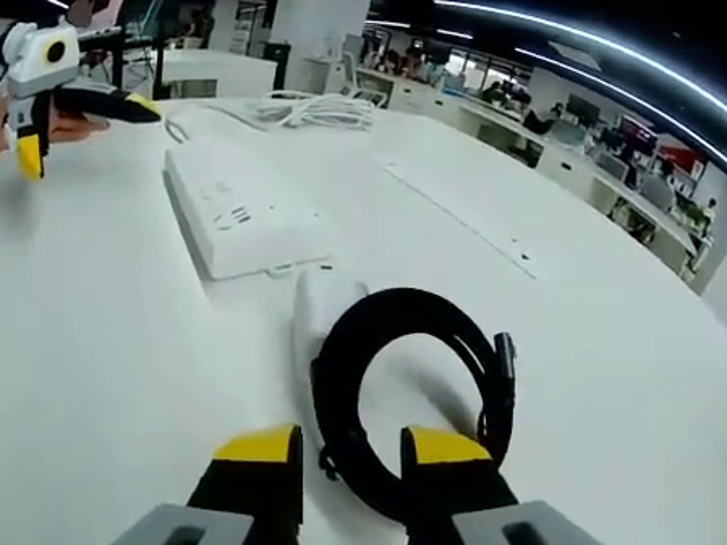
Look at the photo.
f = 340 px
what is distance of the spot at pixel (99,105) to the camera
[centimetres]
24.8
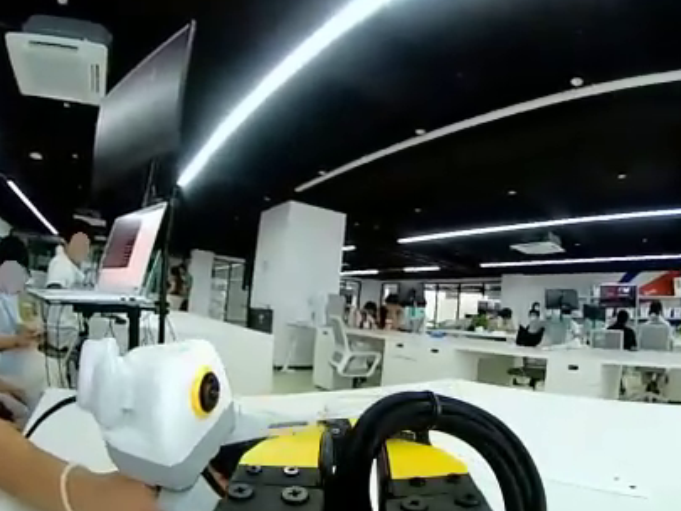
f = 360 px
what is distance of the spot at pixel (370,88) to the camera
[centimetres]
277.1
